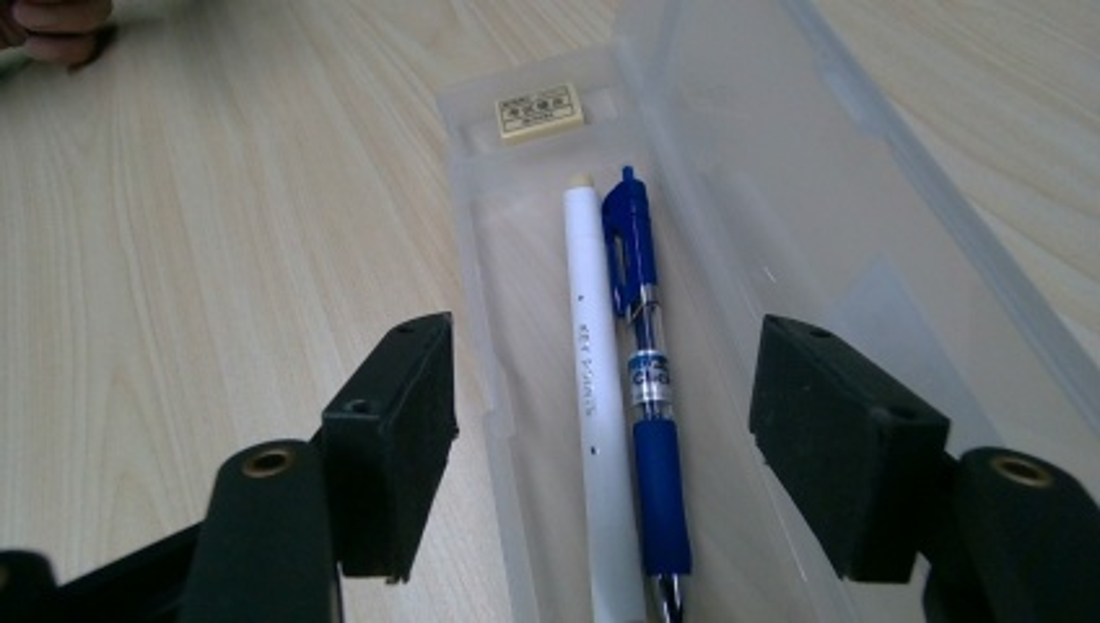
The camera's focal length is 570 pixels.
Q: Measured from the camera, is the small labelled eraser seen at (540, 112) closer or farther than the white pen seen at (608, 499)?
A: Farther
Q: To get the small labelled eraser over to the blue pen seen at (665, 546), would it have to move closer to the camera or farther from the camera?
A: Closer
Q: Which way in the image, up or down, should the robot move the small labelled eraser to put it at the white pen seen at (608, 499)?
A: Down
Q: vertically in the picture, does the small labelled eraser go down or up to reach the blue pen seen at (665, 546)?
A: Down
